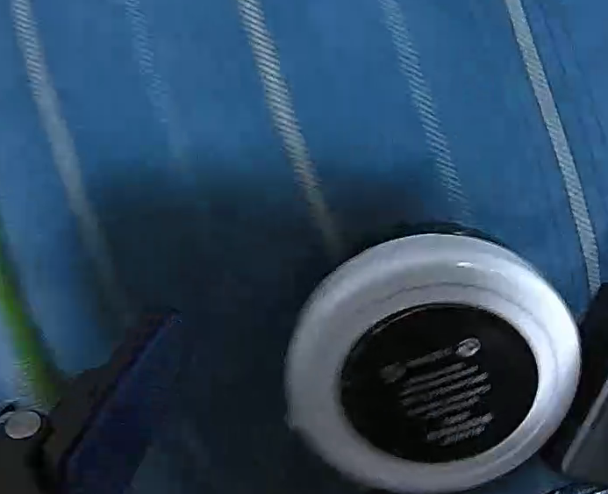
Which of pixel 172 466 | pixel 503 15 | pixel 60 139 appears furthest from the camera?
pixel 172 466

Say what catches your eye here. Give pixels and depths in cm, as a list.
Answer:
- round white jar (433, 363): 11.9 cm

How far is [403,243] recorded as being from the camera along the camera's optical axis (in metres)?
0.116

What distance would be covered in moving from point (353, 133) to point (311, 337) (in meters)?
0.052

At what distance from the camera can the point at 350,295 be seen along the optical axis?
0.117 m

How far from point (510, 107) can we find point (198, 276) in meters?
0.095

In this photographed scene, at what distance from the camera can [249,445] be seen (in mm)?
161

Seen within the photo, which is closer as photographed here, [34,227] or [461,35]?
[461,35]

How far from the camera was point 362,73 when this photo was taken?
12.9cm

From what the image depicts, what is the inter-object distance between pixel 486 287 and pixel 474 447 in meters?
0.045

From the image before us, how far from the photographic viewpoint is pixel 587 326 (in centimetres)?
13.3

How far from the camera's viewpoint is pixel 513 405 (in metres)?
0.121

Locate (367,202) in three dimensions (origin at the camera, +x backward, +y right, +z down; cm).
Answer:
(-13.7, 1.6, -1.1)

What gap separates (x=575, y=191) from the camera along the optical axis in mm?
129

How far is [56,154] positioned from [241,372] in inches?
3.23

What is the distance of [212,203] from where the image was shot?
0.142 meters

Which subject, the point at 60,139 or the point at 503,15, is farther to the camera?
the point at 60,139

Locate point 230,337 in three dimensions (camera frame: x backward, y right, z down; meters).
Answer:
(-0.151, -0.021, 0.026)
